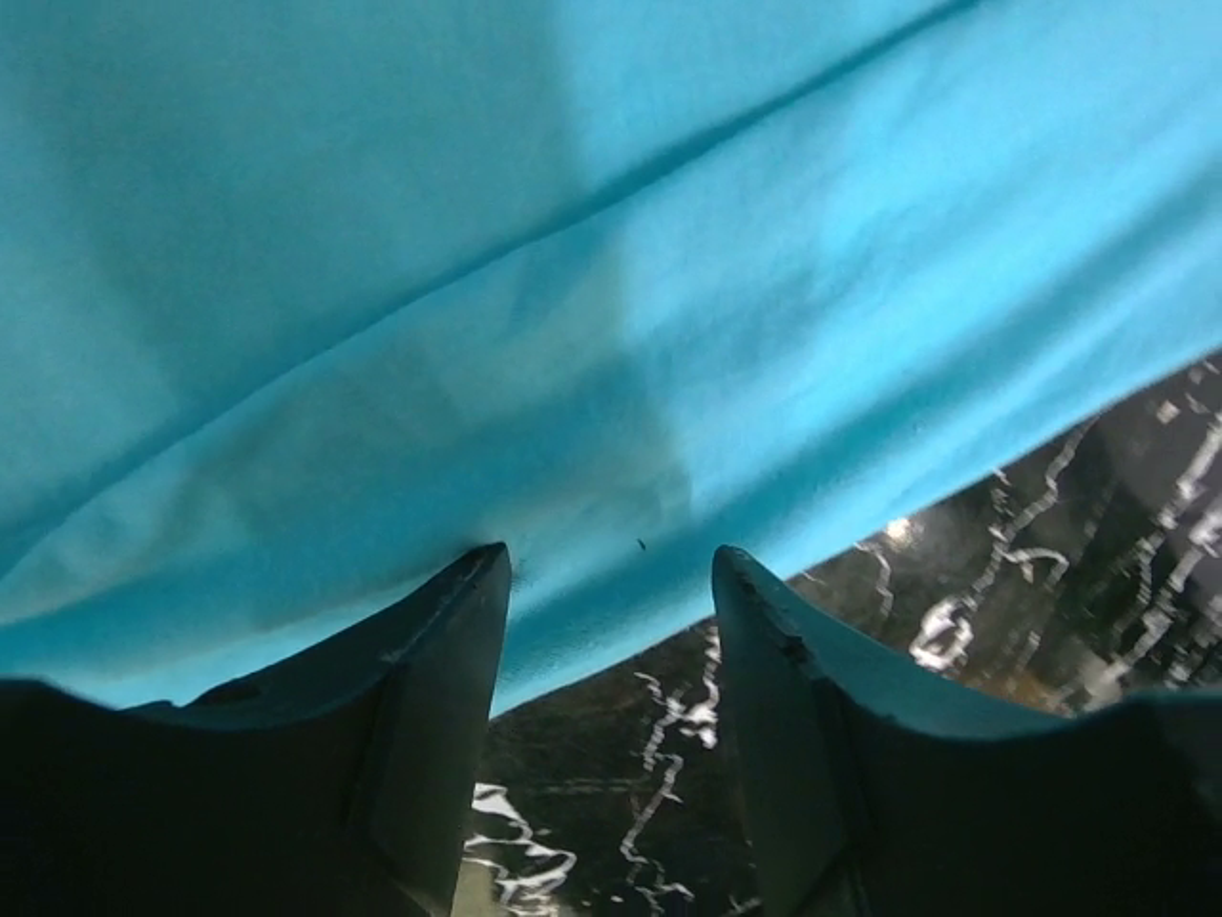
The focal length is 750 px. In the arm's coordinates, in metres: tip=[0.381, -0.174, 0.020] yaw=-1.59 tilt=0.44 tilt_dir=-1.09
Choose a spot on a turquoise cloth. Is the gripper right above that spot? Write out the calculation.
Turquoise cloth: at (617, 287)
Spot straight below the gripper: (592, 540)
Gap right in the image: about 0.004 m
Gap up in the image: about 0.055 m
Image right, in the arm's axes = (cos(yaw), sin(yaw)) = (cos(-1.59), sin(-1.59)) = (-0.019, -1.000)
Image up, in the arm's axes = (-sin(yaw), cos(yaw)) = (1.000, -0.019)
Move = gap right * image right + gap up * image up = 0.004 * (-0.019, -1.000) + 0.055 * (1.000, -0.019) = (0.055, -0.005) m
Target = tip + move = (0.381, -0.174) + (0.055, -0.005) = (0.436, -0.179) m
Distance to move = sqrt(0.055^2 + (-0.005)^2) = 0.055 m
Lined up (within 0.02 m)? 0.055 >= 0.02, so no
